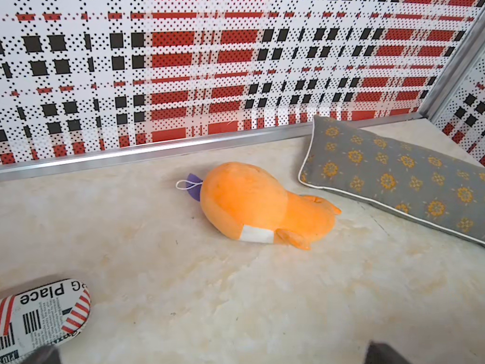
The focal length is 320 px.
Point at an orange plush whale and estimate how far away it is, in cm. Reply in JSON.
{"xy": [248, 205], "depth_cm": 40.2}
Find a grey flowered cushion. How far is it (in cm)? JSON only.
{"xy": [424, 185], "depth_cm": 52.0}
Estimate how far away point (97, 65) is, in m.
0.48
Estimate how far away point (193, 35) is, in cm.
50.2
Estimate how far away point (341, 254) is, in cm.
47.2
